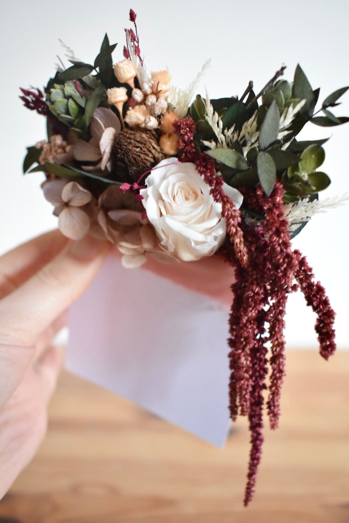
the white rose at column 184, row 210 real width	3.8 cm
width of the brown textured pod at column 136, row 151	1.8 cm
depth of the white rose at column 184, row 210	16.2 cm
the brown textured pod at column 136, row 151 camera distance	16.9 cm
